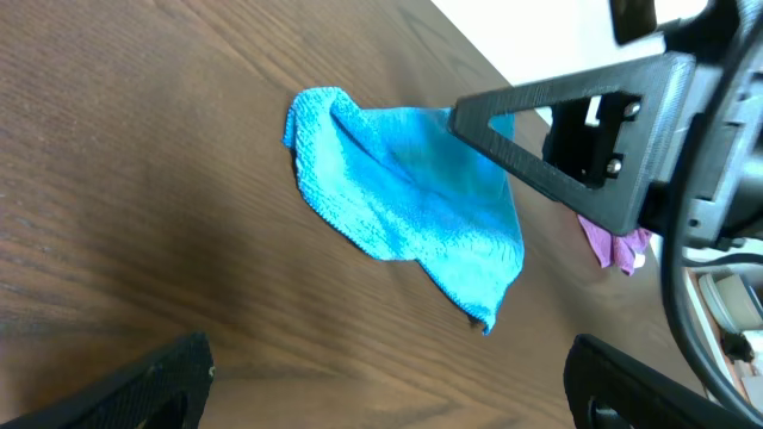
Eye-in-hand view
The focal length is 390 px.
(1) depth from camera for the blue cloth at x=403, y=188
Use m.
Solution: 0.327 m.
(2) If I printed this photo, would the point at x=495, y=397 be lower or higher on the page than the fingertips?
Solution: Lower.
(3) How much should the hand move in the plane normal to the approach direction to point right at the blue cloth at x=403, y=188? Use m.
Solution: Right: 0.016 m; down: 0.052 m.
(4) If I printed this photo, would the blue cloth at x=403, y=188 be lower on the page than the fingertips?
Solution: No.
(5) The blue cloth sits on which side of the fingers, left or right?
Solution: Right.
